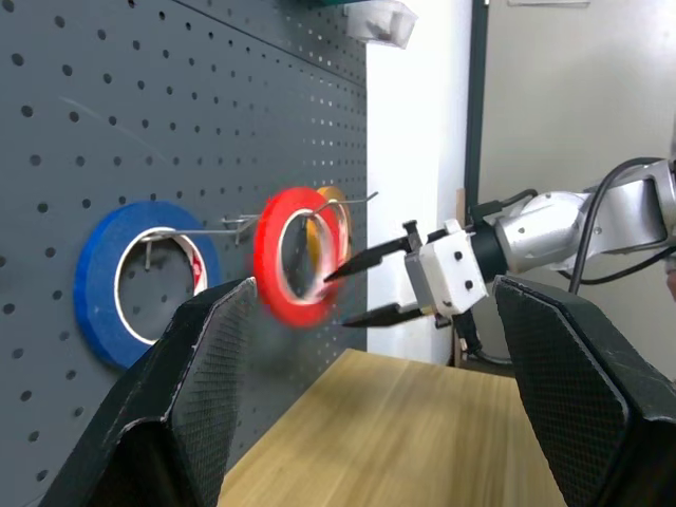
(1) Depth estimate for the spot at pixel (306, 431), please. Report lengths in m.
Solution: 0.431 m.
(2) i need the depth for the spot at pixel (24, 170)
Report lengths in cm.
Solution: 21.1 cm.
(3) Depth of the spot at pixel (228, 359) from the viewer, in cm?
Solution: 8.5 cm.
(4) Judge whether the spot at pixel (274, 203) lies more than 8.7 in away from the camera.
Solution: Yes.
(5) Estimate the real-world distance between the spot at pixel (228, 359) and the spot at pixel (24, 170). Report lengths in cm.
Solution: 19.7 cm.
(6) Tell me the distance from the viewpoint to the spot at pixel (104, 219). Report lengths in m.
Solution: 0.251 m.
